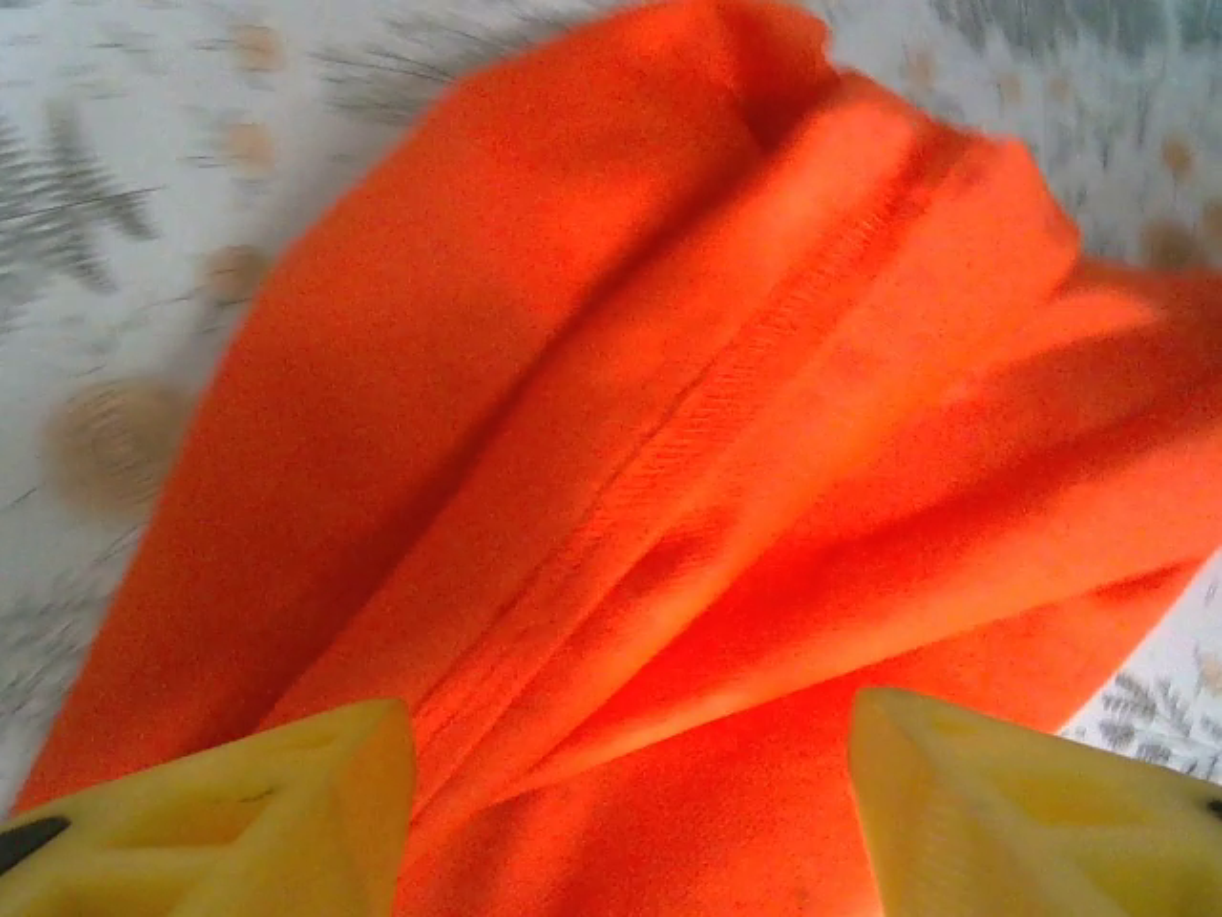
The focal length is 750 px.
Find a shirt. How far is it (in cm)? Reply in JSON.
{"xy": [669, 442], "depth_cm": 17.6}
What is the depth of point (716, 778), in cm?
20.3
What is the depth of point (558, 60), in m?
0.197
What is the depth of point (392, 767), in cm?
8.8
